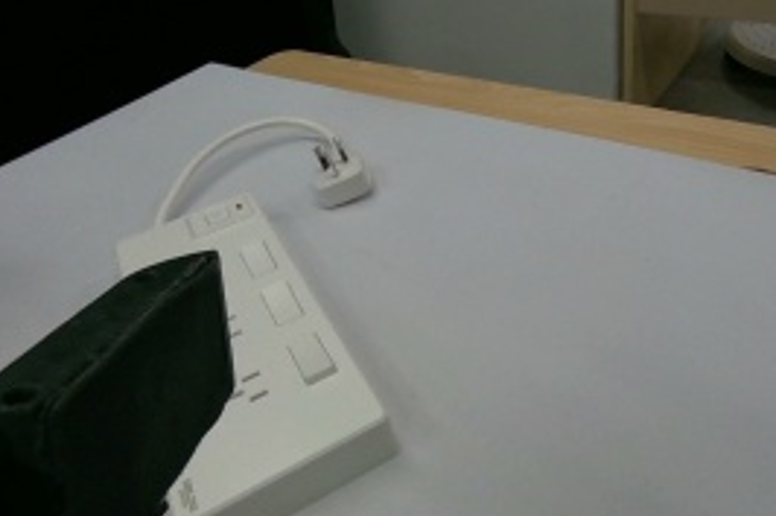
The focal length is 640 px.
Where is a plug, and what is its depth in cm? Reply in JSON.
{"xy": [342, 182], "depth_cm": 41.2}
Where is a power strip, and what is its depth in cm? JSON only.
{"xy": [299, 435], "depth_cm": 24.8}
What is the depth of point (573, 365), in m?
0.290
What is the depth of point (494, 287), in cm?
34.0
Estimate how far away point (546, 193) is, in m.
0.405
